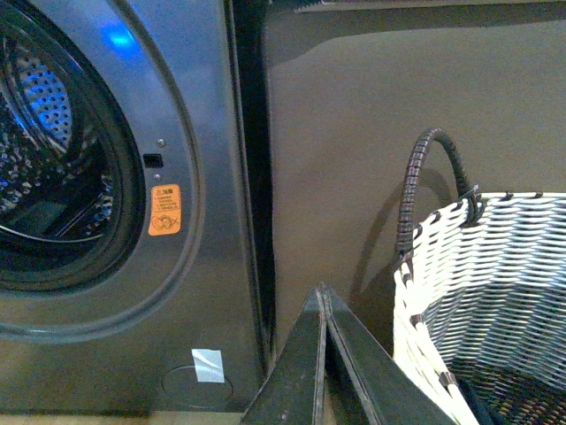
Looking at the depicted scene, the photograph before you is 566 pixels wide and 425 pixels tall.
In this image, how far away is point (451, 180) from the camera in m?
0.372

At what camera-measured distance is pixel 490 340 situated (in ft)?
1.564

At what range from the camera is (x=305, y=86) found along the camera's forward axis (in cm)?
33.2

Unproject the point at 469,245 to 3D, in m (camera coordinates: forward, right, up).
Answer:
(0.378, 0.200, -0.031)

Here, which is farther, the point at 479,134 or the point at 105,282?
the point at 105,282

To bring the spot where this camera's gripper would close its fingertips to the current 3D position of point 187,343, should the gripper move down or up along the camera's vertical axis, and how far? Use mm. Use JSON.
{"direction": "down", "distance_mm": 157}

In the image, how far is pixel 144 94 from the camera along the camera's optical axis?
0.320m

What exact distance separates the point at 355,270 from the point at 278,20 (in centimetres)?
29.0

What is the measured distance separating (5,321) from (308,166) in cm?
48.9

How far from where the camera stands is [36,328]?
0.505 meters

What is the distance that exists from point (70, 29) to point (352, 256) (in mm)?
361

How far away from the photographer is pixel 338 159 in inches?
14.43

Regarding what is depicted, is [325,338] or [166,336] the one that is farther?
[166,336]

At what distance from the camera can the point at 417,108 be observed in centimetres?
33.5

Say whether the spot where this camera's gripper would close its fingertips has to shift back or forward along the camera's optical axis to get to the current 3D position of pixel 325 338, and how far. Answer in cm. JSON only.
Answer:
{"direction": "back", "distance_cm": 2.4}

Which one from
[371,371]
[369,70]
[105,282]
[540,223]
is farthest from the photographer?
[105,282]

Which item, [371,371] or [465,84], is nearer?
[371,371]

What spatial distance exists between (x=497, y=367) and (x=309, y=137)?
1.411 ft

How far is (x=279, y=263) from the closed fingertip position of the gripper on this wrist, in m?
0.349

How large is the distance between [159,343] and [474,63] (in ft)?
1.652

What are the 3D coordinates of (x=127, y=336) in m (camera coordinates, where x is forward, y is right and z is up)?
(0.493, -0.219, -0.169)

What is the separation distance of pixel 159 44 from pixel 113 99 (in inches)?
2.91

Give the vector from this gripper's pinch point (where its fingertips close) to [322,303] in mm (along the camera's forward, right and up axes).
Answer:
(-11, 2, 1)

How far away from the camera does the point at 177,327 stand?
47.7cm

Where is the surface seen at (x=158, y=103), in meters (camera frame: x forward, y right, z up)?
(0.323, -0.115, 0.105)

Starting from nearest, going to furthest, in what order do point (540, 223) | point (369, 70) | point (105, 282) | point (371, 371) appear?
1. point (371, 371)
2. point (369, 70)
3. point (540, 223)
4. point (105, 282)

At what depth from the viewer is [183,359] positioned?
51.2cm
